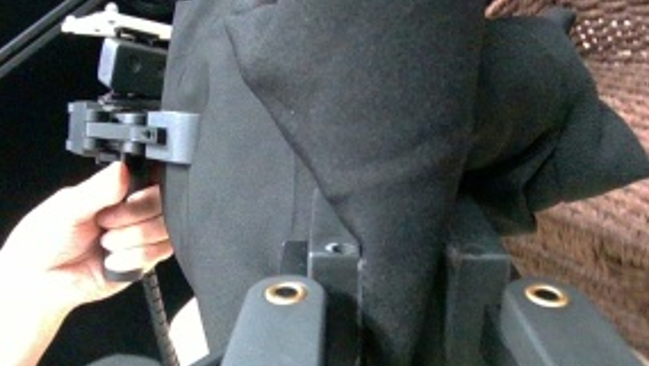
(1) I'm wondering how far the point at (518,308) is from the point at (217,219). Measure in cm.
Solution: 11.9 centimetres
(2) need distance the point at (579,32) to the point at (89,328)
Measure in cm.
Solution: 122.0 centimetres
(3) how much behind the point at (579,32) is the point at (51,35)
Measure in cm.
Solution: 50.3 centimetres
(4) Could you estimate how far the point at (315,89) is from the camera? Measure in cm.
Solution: 8.4 centimetres
